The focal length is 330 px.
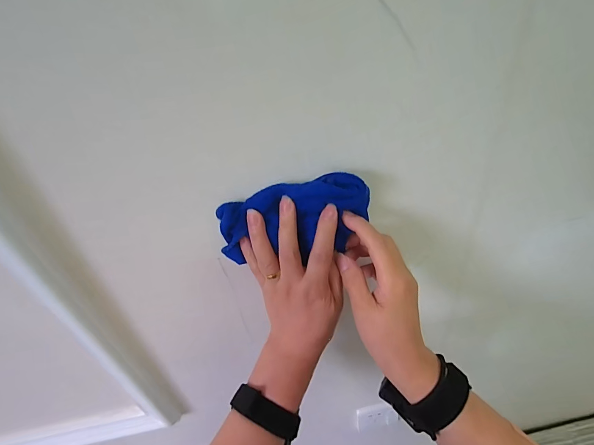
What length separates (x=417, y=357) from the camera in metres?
0.276

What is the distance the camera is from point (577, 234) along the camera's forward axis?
3.291 ft

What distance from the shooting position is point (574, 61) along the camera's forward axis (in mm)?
949

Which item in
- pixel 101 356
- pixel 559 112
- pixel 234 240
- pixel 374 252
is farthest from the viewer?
pixel 559 112

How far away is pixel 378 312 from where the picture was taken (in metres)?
0.279

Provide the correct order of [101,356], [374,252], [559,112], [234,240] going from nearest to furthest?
[374,252]
[234,240]
[101,356]
[559,112]

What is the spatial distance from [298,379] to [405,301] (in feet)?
0.417

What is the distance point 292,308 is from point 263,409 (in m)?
0.094

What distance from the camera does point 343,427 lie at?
3.480ft

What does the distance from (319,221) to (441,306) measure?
10.76 inches

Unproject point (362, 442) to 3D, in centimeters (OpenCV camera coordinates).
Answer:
(20.3, 68.5, 103.8)

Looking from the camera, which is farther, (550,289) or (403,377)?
(550,289)

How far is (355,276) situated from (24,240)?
0.927ft

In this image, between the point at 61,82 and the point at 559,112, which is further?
the point at 559,112

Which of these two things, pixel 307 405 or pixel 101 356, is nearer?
pixel 101 356

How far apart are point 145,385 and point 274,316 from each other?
232 millimetres

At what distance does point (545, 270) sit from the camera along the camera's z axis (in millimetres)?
1063

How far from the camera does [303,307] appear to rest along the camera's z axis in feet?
1.018

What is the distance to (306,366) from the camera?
1.045ft

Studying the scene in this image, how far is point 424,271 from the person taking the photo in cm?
42.5

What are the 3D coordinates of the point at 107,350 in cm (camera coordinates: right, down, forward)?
(-21.4, 14.4, 37.2)

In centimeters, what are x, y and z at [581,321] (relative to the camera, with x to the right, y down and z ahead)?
(82.6, 28.9, 97.4)

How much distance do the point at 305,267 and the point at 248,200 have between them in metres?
0.081
